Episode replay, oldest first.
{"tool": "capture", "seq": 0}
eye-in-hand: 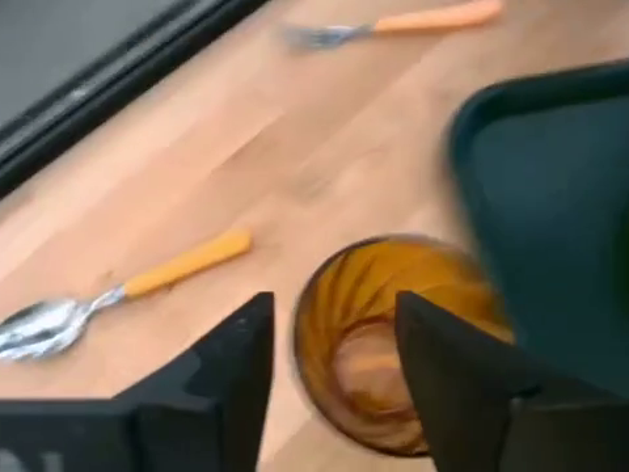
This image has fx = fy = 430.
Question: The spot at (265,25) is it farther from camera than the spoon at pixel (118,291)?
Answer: yes

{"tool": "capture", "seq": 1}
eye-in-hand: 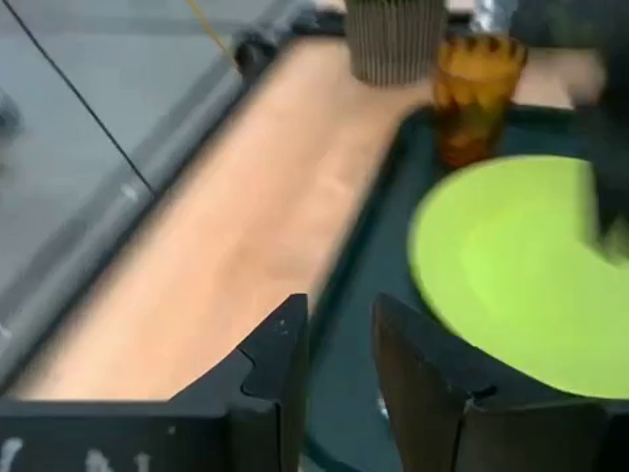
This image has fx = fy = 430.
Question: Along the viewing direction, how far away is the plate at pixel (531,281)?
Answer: It's 38 centimetres away.

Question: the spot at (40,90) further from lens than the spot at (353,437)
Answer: yes

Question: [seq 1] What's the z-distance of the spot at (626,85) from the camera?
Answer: Around 18 centimetres.

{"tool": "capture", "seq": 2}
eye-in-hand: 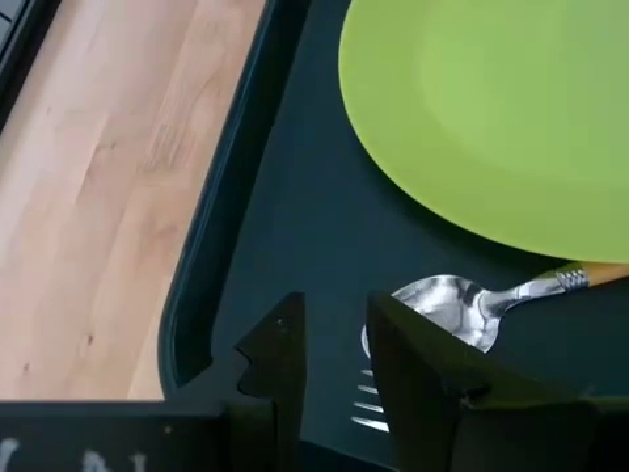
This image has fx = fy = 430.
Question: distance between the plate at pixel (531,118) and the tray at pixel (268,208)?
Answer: Just about 15 centimetres.

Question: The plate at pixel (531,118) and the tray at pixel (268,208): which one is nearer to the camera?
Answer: It looks like the plate is nearer.

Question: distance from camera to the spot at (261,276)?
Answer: The camera is 24 centimetres from the spot at (261,276).

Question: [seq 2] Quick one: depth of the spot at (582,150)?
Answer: Maybe 21 centimetres.

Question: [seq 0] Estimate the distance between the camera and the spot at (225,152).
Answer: The depth is 36 centimetres.

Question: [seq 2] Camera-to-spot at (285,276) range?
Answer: That's 24 centimetres.

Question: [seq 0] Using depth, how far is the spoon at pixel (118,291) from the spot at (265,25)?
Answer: Somewhere around 29 centimetres.

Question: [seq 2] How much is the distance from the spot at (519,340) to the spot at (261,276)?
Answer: Estimated: 14 centimetres.

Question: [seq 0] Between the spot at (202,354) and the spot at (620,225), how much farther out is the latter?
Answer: Estimated 25 centimetres.

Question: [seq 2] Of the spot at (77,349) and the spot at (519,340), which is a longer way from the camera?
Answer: the spot at (77,349)

